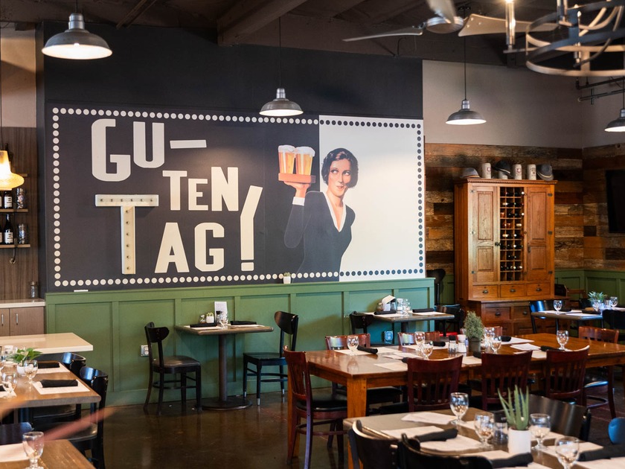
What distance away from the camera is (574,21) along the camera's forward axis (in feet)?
9.55

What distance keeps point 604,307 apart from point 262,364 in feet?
14.2

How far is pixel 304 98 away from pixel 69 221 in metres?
2.91

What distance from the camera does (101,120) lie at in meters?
7.97

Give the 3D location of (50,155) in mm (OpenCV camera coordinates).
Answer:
(-2587, -782, 7741)

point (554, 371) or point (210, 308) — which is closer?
point (554, 371)

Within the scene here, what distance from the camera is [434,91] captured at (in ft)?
34.2

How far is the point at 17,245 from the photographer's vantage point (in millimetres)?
7986

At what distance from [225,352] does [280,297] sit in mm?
954

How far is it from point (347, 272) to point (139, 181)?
2.58 metres

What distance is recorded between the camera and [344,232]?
909 centimetres

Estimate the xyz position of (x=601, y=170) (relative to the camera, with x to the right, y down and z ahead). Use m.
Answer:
(4.04, -0.89, 11.23)

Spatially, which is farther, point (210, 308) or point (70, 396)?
point (210, 308)

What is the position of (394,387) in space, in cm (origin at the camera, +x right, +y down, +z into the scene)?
(63, 117, 609)

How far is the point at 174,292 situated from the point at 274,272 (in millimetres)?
1183

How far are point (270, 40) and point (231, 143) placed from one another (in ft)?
4.09

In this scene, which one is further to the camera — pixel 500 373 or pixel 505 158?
pixel 505 158

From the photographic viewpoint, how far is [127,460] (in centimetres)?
598

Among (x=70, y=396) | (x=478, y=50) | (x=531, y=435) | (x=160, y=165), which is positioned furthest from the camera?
(x=478, y=50)

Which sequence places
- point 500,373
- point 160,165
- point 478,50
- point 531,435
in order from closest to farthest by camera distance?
point 531,435 → point 500,373 → point 160,165 → point 478,50

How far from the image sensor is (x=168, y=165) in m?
8.26

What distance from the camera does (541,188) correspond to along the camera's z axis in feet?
35.3

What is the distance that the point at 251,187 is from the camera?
8639 mm
